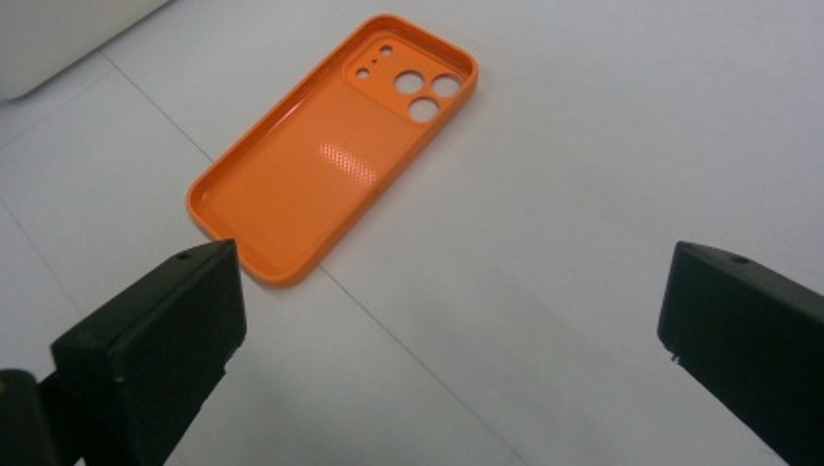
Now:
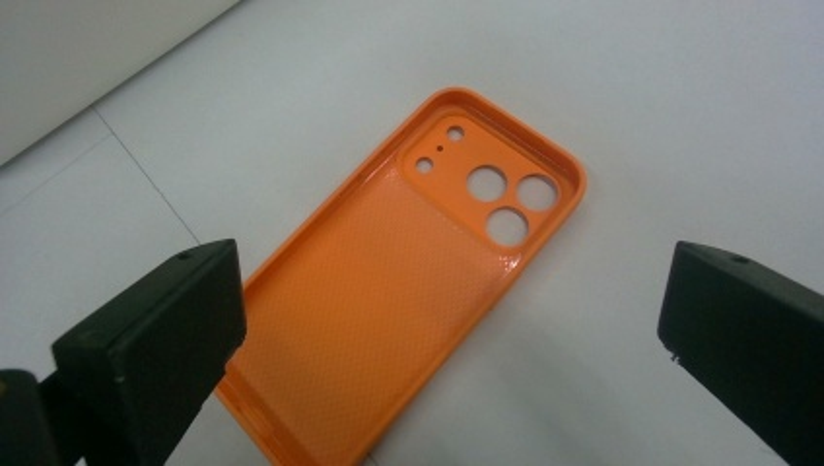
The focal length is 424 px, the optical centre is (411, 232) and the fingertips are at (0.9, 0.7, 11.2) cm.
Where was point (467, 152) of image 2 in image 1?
[394, 62]
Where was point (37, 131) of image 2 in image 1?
[54, 66]
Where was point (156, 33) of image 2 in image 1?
out of view
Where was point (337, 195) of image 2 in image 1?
[294, 92]
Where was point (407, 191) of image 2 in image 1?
[349, 90]
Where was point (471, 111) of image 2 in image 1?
[397, 33]
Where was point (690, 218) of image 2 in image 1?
[563, 97]
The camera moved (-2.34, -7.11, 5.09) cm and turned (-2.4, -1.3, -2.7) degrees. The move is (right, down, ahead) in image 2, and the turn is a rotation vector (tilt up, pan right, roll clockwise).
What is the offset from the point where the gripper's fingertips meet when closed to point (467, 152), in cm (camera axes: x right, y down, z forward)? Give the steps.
Same point in image 1: (394, 62)
Lens distortion: small
Without the rotation = (394, 62) rotated by (2.4, 1.3, 2.7) degrees = (412, 41)
Disparity in y = 41 - 152 = -111 px
Pixels from centre = 41 - 232 = -191 px
Depth = (focal length × move down - pixels from centre × move ahead) / disparity = (424 × (-7.11) - (-191) × 5.09) / (-111) = (-3014.64 - (-972.19)) / (-111) = -2042.45 / (-111) = 18.4 cm
Right of the camera = (x - centre x) × depth / focal length = (467 - 411) × 18.4 / 424 = 2.4 cm
Down from the camera = (y - centre y) × depth / focal length = (152 - 232) × 18.4 / 424 = -3.5 cm
Offset = (right, down, depth) - fingertips = (2.4, -3.5, 18.4) - (0.9, 0.7, 11.2) = (1.5, -4.2, 7.2) cm
Is that point where the fingertips would close? no
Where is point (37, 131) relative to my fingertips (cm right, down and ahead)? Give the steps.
Same point in image 1: (54, 66)
Lens distortion: small
Without the rotation = (54, 66) rotated by (2.4, 1.3, 2.7) degrees = (72, 32)
Disparity in y = 32 - 131 = -99 px
Pixels from centre = 32 - 232 = -200 px
Depth = (focal length × move down - pixels from centre × move ahead) / disparity = (424 × (-7.11) - (-200) × 5.09) / (-99) = (-3014.64 - (-1018)) / (-99) = -1996.64 / (-99) = 20.2 cm
Right of the camera ≈ -18.0 cm
Down from the camera ≈ -4.9 cm
Offset = (right, down, depth) - fingertips = (-18.0, -4.9, 20.2) - (0.9, 0.7, 11.2) = (-18.9, -5.6, 9.0) cm
Is that point where the fingertips would close? no
